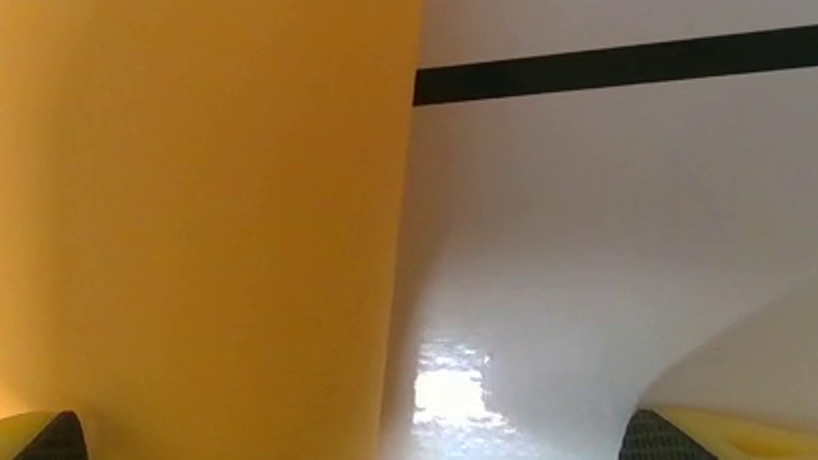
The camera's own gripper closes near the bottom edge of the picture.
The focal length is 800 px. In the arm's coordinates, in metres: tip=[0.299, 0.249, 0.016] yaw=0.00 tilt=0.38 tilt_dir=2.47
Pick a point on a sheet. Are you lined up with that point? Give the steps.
Sheet: at (103, 109)
Going straight down, the gripper lands at: (366, 433)
Error right in the image ≈ -0.031 m
Error up in the image ≈ 0.040 m
Image right, in the arm's axes = (cos(yaw), sin(yaw)) = (cos(0.00), sin(0.00)) = (1.000, 0.000)
Image up, in the arm's axes = (-sin(yaw), cos(yaw)) = (0.000, 1.000)
Move = error right · image right + error up · image up = -0.031 · (1.000, 0.000) + 0.040 · (0.000, 1.000) = (-0.031, 0.040) m
Target = tip + move = (0.299, 0.249) + (-0.031, 0.040) = (0.268, 0.289) m
Length of the move = √((-0.031)² + 0.040²) = 0.051 m
Lined up (within 0.02 m)? 0.051 ≥ 0.02, so no
